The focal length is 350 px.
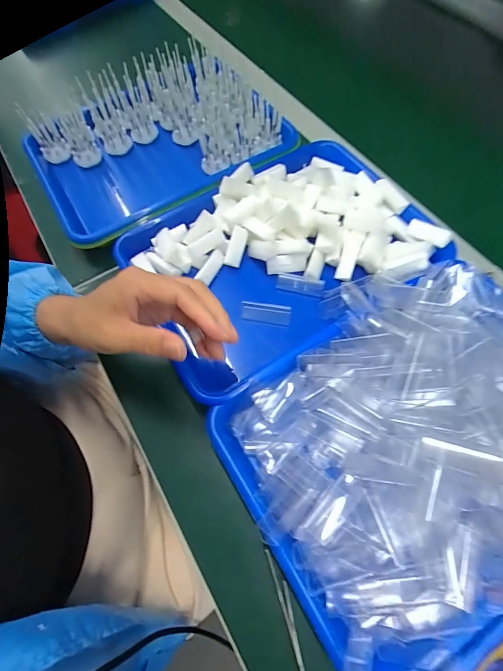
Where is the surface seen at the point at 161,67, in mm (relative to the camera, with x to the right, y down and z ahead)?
(-123, -367, 480)

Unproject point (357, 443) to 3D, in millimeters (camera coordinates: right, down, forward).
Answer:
(87, 89, 288)

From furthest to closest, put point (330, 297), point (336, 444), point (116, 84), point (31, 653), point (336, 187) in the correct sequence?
1. point (116, 84)
2. point (336, 187)
3. point (330, 297)
4. point (336, 444)
5. point (31, 653)

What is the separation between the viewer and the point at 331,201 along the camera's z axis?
1.361ft

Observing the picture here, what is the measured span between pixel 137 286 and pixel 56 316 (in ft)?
0.265

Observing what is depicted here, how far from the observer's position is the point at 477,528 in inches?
9.94

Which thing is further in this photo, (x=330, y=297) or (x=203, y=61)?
(x=203, y=61)

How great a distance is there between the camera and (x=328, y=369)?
0.315 metres

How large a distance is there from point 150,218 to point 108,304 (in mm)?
208

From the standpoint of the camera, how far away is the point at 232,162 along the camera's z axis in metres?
0.473

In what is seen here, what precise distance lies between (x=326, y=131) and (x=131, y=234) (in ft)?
1.238

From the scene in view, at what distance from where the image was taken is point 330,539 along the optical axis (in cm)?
27.6

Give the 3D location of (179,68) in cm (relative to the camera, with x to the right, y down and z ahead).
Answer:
(-9.8, -36.5, 48.0)

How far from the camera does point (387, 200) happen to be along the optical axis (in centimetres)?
42.7

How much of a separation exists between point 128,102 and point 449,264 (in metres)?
0.461

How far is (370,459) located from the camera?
282mm

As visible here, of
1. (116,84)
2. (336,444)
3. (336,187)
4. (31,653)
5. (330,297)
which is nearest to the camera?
(31,653)

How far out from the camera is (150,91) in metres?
0.487

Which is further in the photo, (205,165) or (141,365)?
(205,165)

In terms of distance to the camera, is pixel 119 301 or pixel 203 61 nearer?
pixel 119 301

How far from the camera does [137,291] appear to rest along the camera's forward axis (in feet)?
0.860

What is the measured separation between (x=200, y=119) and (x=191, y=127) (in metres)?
0.017

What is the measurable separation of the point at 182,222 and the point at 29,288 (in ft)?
0.635
